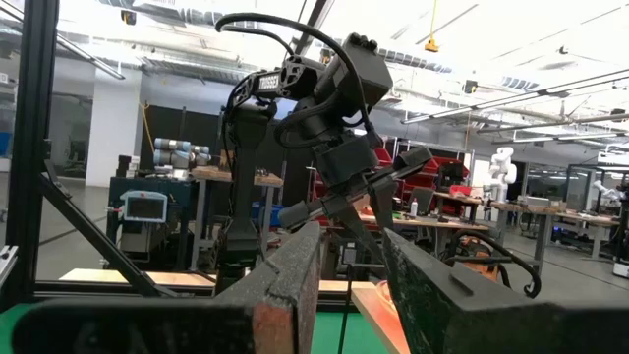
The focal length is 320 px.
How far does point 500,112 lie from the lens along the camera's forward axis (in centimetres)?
515.4

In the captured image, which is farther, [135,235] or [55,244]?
[55,244]

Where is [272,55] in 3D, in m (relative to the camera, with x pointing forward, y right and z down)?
(4.510, -0.613, -1.751)

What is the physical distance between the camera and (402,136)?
526.2cm

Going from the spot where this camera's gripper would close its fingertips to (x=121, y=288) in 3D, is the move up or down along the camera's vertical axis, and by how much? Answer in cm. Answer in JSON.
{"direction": "down", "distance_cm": 19.6}

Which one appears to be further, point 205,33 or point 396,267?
point 205,33

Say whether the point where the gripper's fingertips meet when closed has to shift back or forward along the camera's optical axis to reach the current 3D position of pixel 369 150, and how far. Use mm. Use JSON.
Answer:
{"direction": "forward", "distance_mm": 235}

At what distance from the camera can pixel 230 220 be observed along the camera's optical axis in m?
0.623

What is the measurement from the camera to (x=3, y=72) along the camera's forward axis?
4048 mm

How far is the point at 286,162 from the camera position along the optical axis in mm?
4401

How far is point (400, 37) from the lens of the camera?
157.49 inches

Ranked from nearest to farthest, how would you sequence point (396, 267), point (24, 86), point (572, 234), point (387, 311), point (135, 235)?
point (396, 267) < point (387, 311) < point (24, 86) < point (135, 235) < point (572, 234)

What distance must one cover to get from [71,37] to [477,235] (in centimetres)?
578.0

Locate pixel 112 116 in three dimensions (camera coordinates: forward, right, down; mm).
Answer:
(4864, -3141, -958)

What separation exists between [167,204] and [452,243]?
2.660m

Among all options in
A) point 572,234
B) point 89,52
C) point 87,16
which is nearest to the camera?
point 87,16

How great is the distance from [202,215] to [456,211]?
9.511ft

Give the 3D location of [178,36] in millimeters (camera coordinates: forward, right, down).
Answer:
(4330, -1888, -1946)

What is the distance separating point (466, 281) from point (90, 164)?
5886 millimetres

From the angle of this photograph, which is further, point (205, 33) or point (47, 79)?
point (205, 33)

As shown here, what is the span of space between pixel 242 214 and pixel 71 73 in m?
5.619

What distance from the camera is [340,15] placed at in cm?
364.5

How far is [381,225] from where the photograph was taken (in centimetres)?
36.2

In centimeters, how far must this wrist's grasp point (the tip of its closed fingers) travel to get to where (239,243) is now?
54.5

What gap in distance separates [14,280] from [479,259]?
312.3cm

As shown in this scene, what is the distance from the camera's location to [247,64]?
4668 mm

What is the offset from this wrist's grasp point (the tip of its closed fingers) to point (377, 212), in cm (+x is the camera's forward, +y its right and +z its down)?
(25.2, 6.0, 2.0)
